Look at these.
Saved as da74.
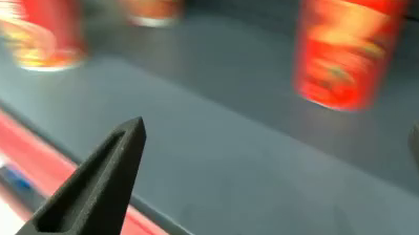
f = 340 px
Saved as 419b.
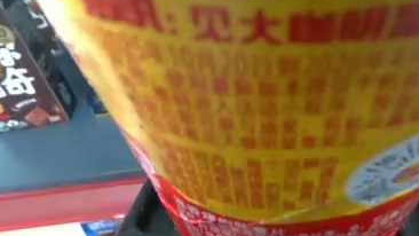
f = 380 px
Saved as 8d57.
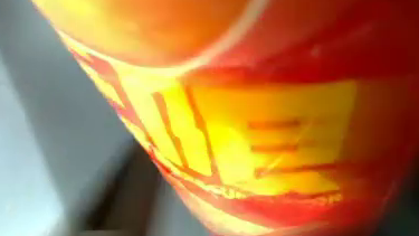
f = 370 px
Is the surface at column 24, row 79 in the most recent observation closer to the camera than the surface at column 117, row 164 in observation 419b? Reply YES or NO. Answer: YES
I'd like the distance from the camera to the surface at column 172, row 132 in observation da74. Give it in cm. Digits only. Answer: 32.5
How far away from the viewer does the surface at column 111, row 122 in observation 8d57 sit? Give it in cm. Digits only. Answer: 22.4
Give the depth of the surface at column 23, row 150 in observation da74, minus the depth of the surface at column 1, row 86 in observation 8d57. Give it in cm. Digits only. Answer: 9.7
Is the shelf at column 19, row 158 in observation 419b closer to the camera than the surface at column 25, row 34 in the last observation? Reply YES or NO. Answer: NO
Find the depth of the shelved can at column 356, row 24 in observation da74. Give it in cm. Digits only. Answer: 28.4
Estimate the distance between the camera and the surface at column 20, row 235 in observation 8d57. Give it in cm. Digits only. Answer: 20.0
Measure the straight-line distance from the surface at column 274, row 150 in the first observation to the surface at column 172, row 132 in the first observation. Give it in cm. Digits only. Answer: 9.5
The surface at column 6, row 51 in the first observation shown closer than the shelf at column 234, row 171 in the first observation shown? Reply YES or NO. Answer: NO
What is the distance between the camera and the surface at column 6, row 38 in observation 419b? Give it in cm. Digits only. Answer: 38.2
